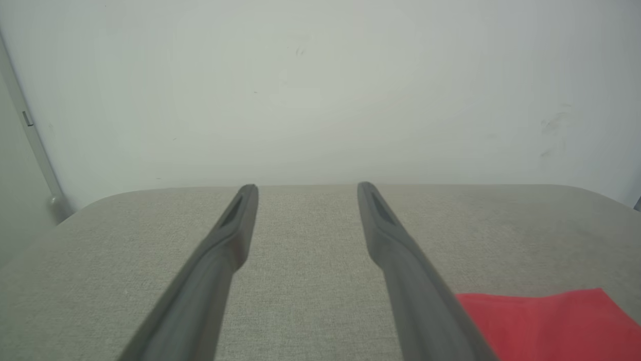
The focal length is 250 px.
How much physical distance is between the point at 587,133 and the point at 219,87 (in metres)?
1.063

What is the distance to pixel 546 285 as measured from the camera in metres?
0.284

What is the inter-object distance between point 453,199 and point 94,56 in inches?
32.52

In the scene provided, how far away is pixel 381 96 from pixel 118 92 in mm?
640

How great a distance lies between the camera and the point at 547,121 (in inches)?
27.35

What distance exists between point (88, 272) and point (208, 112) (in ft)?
1.407

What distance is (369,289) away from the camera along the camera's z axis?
27.5cm

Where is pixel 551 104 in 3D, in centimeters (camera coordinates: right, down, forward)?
(65.1, -21.2, 67.5)

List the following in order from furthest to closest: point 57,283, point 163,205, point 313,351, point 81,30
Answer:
point 81,30, point 163,205, point 57,283, point 313,351

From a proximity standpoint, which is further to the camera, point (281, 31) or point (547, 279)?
point (281, 31)

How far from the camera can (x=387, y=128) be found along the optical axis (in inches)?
26.16

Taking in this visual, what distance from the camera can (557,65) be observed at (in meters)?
0.631

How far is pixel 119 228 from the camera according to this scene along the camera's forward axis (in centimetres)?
36.0

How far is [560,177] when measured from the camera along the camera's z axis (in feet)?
2.561

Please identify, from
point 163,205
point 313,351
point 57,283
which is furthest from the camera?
point 163,205

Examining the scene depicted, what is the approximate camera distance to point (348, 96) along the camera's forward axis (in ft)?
2.042

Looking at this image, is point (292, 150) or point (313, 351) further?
point (292, 150)

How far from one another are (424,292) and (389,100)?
638 millimetres

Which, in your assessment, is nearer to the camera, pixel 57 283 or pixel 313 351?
pixel 313 351

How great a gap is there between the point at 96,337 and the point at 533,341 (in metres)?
0.396

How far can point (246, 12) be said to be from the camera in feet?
1.733

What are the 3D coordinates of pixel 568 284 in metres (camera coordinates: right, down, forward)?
(0.293, 0.124, 0.285)

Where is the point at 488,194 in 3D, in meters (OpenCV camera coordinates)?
(0.338, 0.028, 0.499)
